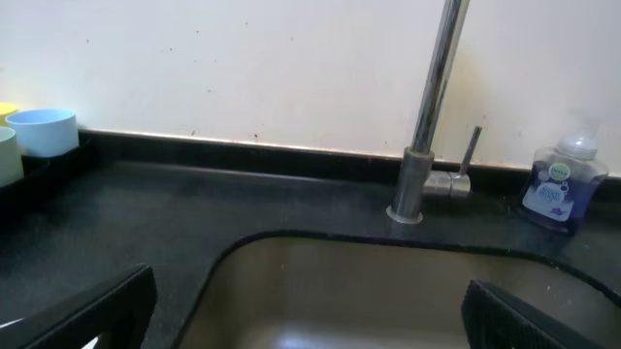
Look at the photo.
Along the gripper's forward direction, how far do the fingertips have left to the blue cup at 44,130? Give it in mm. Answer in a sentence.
Ignoring sideways offset, the blue cup at 44,130 is ahead of the fingertips along the approach axis by 264mm.
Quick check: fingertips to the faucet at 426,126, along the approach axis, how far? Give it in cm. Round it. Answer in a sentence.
Along where the gripper points, the separation between its tips and the faucet at 426,126 is 27cm.
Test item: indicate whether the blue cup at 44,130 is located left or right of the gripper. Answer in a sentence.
The blue cup at 44,130 is positioned to the gripper's left.
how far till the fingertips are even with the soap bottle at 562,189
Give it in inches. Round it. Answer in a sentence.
Only counting the approach direction, the soap bottle at 562,189 is forward of the fingertip plane by 10in.
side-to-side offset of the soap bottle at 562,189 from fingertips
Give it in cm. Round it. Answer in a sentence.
Laterally, the soap bottle at 562,189 lies away from the gripper tips by 29cm to the right.
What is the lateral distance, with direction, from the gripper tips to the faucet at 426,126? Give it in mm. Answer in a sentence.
To be in line with the faucet at 426,126, the fingertips should slide 111mm to the right.
